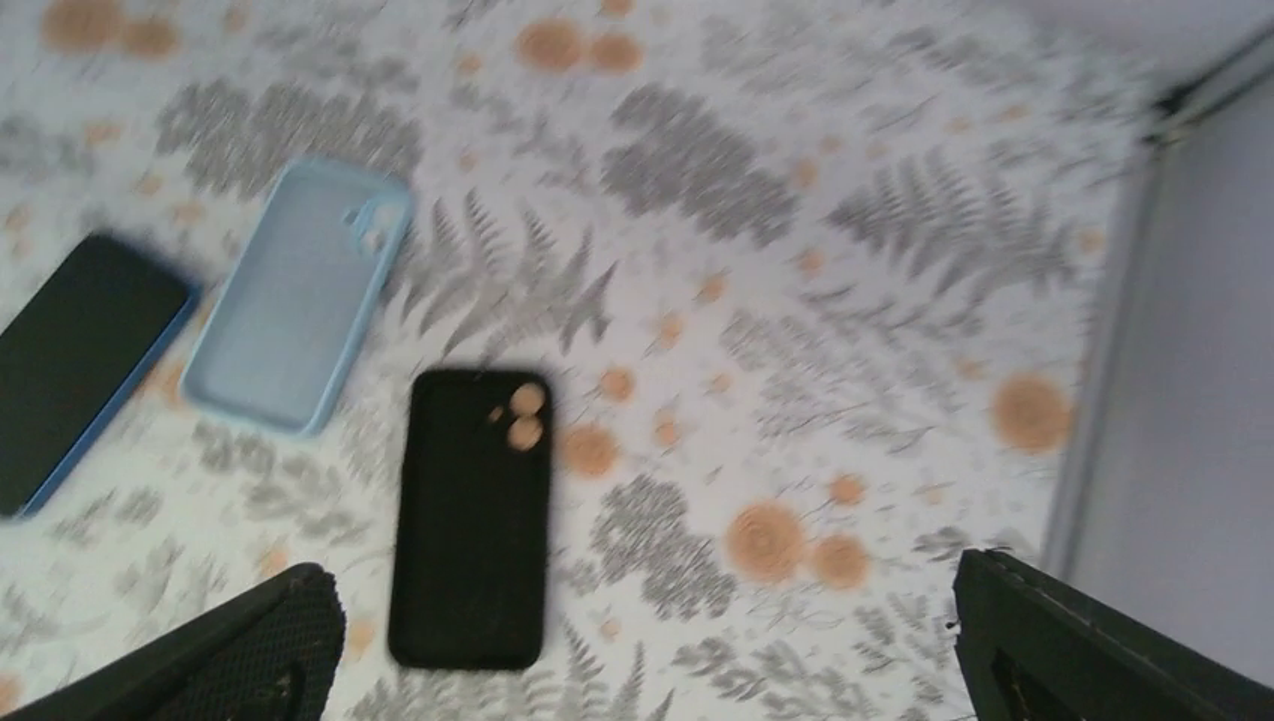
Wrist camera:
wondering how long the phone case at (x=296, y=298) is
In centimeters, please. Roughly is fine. around 16 centimeters
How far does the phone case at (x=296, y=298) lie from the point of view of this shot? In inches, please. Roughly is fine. It's about 14 inches away.
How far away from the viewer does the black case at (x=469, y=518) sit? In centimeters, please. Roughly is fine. I'd estimate 33 centimeters.
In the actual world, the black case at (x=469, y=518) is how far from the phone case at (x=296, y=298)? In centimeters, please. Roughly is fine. 16 centimeters
